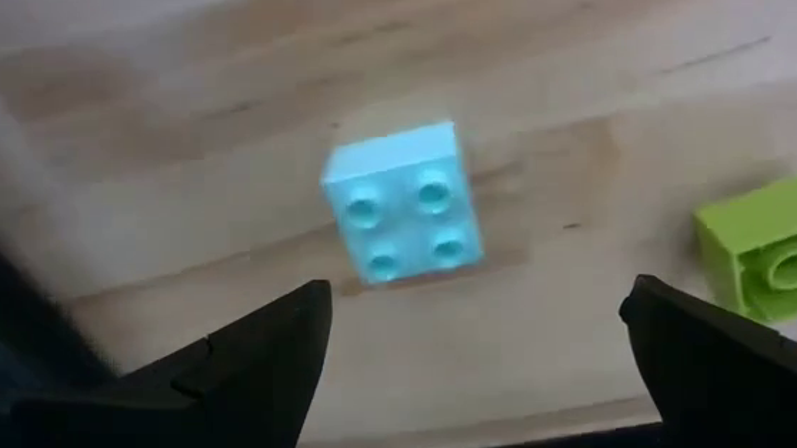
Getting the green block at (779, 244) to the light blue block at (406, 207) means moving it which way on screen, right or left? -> left
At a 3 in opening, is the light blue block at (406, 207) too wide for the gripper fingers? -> no
